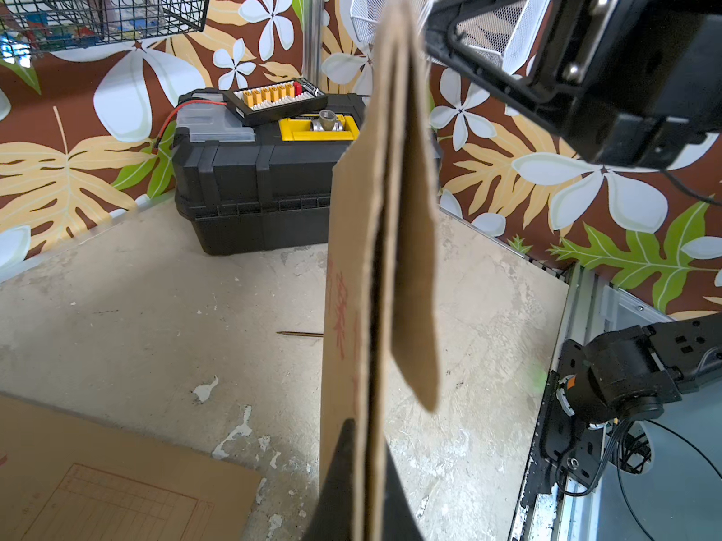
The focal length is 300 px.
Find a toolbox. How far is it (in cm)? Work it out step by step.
Pixel: (251, 175)
Endpoints: (267, 123), (276, 248)
Span in the image = √((276 − 267)² + (248 − 123)²) = 125 px
Physical span ≈ 18.6 cm
Depth = focal length × physical span / span in the image = 300 × 18.6 / 125 = 44.6 cm
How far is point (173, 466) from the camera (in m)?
0.32
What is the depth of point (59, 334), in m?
0.39
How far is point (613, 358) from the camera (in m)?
0.35
